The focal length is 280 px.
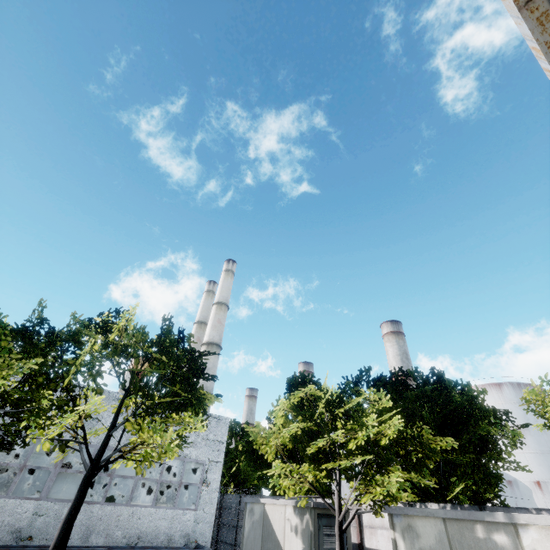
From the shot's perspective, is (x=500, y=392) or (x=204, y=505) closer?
(x=204, y=505)

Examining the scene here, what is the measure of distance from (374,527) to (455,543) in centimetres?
685

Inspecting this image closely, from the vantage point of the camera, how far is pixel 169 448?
10648mm

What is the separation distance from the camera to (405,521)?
8.36 meters

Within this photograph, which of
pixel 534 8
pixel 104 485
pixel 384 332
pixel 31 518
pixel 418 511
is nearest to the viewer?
pixel 534 8

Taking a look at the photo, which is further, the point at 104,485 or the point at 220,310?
the point at 220,310

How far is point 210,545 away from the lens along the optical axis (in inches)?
628

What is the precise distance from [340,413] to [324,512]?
4.96m

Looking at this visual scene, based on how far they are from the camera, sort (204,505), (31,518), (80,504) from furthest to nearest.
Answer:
(204,505)
(31,518)
(80,504)

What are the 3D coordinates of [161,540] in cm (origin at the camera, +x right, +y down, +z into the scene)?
(-615, 1436, 1485)

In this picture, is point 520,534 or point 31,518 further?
point 31,518

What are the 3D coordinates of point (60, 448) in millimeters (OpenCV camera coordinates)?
(-7444, 6012, 9547)

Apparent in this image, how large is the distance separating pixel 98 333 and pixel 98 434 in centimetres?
434

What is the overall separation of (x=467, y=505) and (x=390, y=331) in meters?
63.6

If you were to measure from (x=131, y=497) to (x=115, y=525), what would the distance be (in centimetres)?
121

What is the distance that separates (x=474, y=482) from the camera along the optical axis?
1154 cm

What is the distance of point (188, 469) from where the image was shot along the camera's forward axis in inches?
861

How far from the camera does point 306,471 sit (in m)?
10.4

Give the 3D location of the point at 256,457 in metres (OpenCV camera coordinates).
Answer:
(-1.43, 14.13, 21.28)

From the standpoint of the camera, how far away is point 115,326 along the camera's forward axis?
11.8 m

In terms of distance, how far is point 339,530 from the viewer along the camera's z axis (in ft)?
30.5

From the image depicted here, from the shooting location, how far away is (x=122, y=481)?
34656mm

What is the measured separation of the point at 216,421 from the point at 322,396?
12405mm
